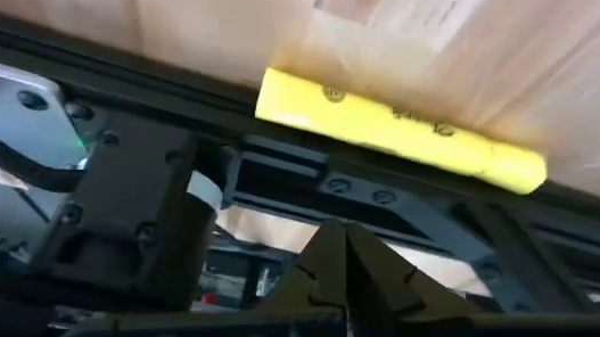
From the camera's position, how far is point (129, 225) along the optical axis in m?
0.117

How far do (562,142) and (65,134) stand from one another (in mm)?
198

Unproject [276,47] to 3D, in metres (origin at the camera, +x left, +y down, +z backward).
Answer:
(0.008, -0.041, -0.127)

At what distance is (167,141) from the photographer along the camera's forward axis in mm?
133

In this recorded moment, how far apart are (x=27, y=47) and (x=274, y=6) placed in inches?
3.51

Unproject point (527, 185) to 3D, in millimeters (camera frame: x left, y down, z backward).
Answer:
(-91, 7, -143)

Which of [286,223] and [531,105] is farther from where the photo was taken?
[286,223]

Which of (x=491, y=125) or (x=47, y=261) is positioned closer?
(x=47, y=261)

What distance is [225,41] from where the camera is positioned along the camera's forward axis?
0.128 m

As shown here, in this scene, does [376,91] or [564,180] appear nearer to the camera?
[376,91]

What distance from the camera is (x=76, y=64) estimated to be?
133mm

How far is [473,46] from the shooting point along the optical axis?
113mm

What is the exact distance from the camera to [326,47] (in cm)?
12.3

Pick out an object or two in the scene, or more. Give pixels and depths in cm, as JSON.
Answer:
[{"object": "yellow marker", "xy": [401, 130], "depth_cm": 13.5}]

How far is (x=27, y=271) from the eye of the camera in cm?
11.1

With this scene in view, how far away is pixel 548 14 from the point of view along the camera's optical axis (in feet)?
0.328

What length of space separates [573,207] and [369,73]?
0.119 meters

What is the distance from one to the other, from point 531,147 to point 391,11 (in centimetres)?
8.9
